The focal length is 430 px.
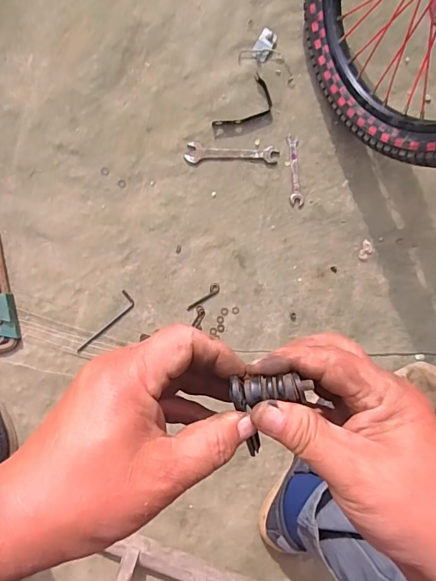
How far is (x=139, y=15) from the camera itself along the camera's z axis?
0.669 metres

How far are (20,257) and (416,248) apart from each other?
647mm

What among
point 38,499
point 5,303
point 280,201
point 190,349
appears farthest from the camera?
point 280,201

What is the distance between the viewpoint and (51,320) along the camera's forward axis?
646 millimetres

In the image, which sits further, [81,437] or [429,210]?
[429,210]

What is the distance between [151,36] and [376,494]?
2.320 feet

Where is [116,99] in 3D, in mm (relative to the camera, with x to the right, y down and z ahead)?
(-158, -298, 666)

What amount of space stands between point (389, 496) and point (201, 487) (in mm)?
532

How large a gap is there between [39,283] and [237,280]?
0.999 feet

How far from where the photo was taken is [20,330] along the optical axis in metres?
0.634

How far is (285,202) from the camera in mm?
702

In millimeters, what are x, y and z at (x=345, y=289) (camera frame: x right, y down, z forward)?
(214, -2, 719)

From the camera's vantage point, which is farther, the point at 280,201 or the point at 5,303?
the point at 280,201

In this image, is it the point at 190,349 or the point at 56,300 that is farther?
the point at 56,300

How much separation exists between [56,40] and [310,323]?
0.589 metres

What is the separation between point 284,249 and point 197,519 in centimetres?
44.7

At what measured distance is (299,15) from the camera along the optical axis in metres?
0.699

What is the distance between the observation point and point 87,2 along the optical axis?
65.7cm

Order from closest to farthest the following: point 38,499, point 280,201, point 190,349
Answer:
point 38,499 < point 190,349 < point 280,201

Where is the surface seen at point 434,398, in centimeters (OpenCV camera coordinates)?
(32.9, 16.4, 65.0)

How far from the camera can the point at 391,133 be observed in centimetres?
61.1

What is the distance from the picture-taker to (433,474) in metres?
0.201

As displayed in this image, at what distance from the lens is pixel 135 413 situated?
20.0 cm
